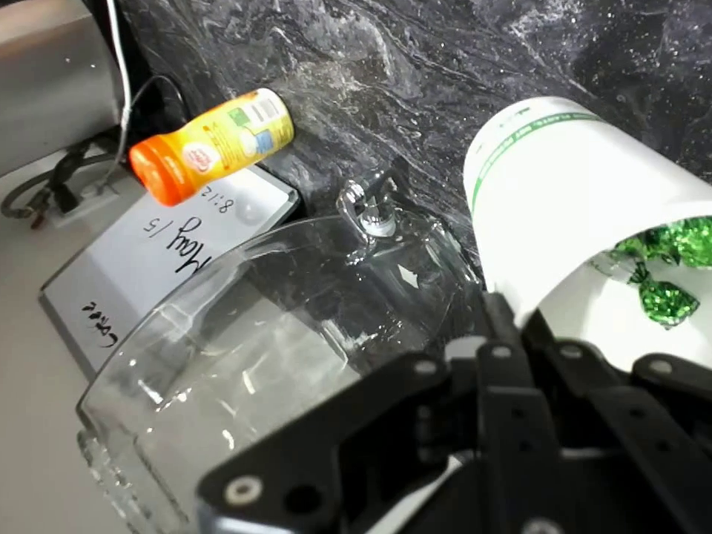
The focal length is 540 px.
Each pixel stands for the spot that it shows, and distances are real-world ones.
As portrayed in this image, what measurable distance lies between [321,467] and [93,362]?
77.6 cm

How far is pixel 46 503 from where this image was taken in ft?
2.19

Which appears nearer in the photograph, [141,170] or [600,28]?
[600,28]

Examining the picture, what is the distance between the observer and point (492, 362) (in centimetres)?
12.1

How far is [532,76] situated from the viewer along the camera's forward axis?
1.131 feet

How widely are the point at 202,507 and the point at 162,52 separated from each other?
875mm

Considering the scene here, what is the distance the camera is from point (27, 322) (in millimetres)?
880

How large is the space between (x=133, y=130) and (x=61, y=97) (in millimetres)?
120

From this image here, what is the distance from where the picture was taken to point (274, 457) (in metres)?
0.09

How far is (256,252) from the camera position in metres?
0.48

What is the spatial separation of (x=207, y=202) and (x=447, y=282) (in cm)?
44.4

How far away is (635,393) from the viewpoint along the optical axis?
100mm

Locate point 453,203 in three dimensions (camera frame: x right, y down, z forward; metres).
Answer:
(0.089, -0.057, 0.487)

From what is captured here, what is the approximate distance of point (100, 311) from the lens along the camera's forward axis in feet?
2.65

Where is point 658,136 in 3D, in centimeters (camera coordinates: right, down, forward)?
(17.4, -7.5, 29.9)

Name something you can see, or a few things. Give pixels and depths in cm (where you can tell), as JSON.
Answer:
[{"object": "whiteboard", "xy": [139, 259], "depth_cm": 82.0}, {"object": "bottle", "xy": [222, 144], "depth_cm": 61.2}, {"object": "white cable", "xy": [122, 67]}, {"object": "metal box", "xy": [20, 96], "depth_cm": 90.1}, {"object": "tap", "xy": [373, 216], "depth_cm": 49.4}, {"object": "cup", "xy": [577, 186]}]

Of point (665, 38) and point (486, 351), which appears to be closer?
point (486, 351)
